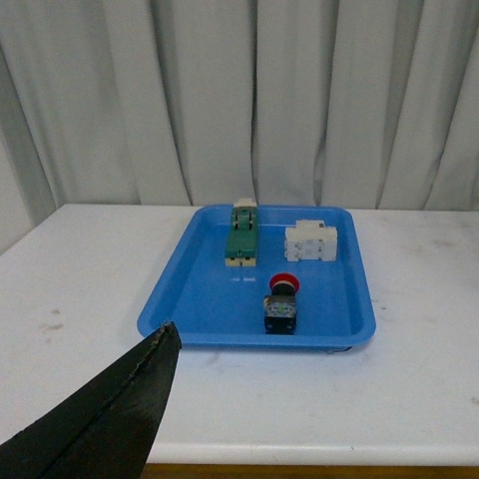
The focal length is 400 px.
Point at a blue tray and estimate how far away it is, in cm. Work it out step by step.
Pixel: (200, 304)
Endpoints: (163, 273), (365, 279)
Apparent size = sqrt((365 - 163)^2 + (279 - 273)^2) = 202 px
Actual size: about 25.9 cm
Distance from the camera = focal length * actual size / apparent size = 400 * 25.9 / 202 = 51.3 cm
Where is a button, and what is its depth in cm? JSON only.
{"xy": [280, 304], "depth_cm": 45.6}
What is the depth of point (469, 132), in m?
0.657
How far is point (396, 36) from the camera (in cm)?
58.5
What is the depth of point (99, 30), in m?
0.574
